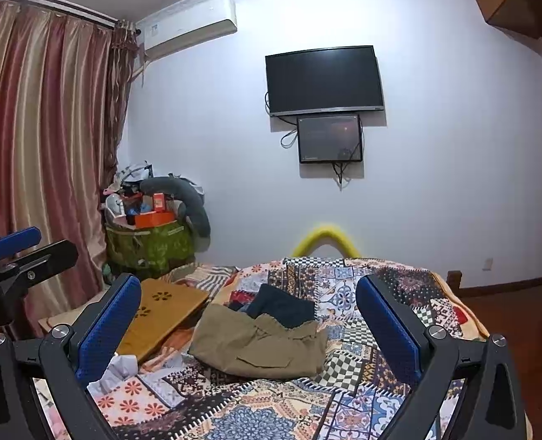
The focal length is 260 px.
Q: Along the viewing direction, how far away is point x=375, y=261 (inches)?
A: 38.0 in
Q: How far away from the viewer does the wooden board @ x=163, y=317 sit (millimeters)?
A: 770 mm
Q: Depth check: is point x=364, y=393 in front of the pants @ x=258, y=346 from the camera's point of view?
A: yes
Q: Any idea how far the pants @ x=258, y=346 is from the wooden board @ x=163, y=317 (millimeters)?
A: 416 mm
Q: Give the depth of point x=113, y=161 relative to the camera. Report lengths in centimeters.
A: 181.3 cm
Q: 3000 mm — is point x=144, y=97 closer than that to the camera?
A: yes
